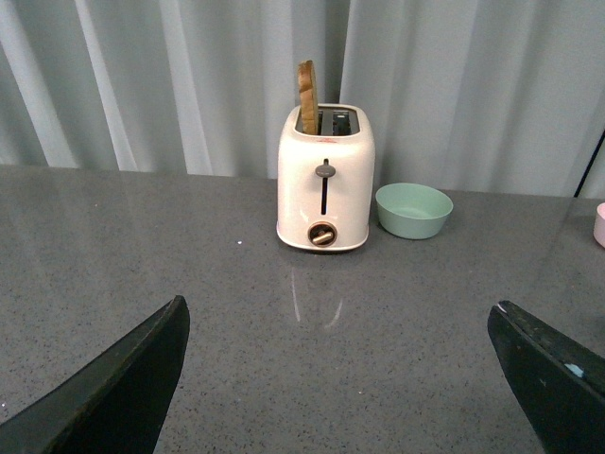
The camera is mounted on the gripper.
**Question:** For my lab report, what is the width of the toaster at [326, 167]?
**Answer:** 12.2cm

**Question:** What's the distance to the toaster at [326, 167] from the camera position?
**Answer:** 45.0cm

